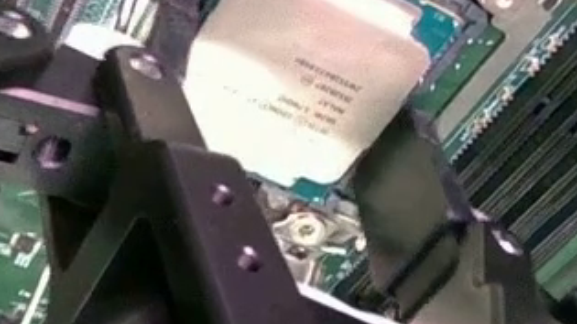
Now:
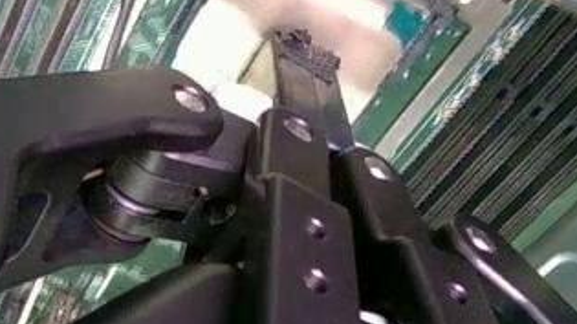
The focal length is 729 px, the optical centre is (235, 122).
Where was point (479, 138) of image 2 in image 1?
[510, 155]
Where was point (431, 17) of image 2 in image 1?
[463, 24]
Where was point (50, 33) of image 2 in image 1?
hidden
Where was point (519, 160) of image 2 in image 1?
[553, 179]
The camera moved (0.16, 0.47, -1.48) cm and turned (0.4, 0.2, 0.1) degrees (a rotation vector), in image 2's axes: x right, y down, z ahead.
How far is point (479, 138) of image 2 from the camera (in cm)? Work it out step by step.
Same point in image 1: (510, 155)
Lens distortion: small
Without the rotation = (510, 155) rotated by (-0.4, -0.2, -0.1) degrees = (507, 160)
Disparity in x = 507 - 479 = 28 px
Pixels from centre = 507 - 235 = 272 px
Depth = (focal length × move right - pixels from centre × move ahead) / disparity = (729 × 0.16 - 272 × (-1.48)) / 28 = (116.64 - (-402.56)) / 28 = 519.2 / 28 = 18.5 cm
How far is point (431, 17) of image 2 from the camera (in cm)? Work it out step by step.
Same point in image 1: (463, 24)
Lens distortion: small
Without the rotation = (463, 24) rotated by (-0.4, -0.2, -0.1) degrees = (460, 29)
Disparity in x = 460 - 431 = 29 px
Pixels from centre = 460 - 235 = 225 px
Depth = (focal length × move right - pixels from centre × move ahead) / disparity = (729 × 0.16 - 225 × (-1.48)) / 29 = (116.64 - (-333)) / 29 = 449.64 / 29 = 15.5 cm
